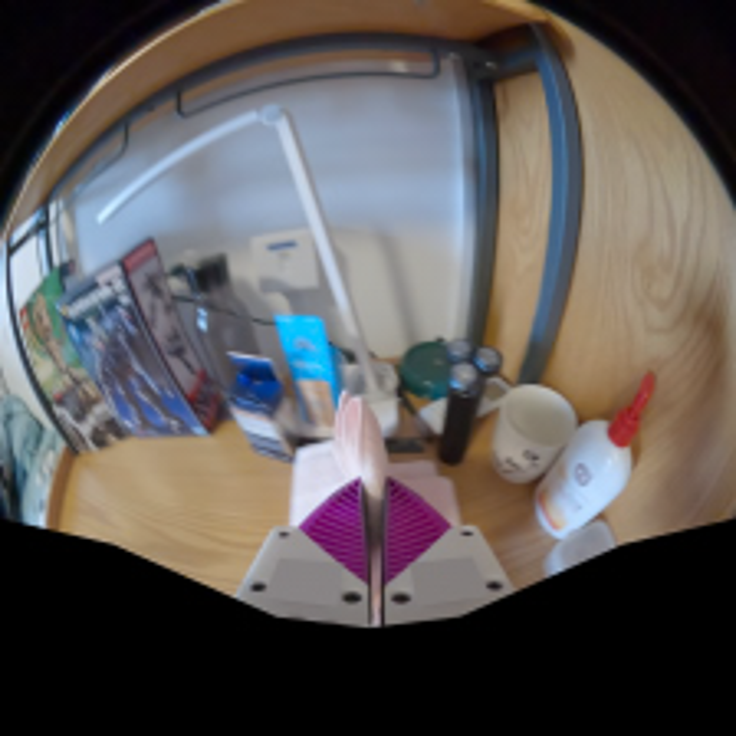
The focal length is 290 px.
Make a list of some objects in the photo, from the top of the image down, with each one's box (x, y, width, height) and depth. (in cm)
white desk lamp: [95, 105, 303, 332], 40.5 cm
book: [122, 240, 98, 190], 24.7 cm
black cylindrical bottle: [447, 338, 26, 27], 26.4 cm
green round container: [398, 342, 52, 59], 44.1 cm
black cylindrical bottle: [473, 348, 30, 33], 24.8 cm
black cylindrical bottle: [437, 361, 46, 102], 25.0 cm
white glue bottle: [536, 371, 118, 168], 18.2 cm
white mug: [493, 384, 85, 99], 30.5 cm

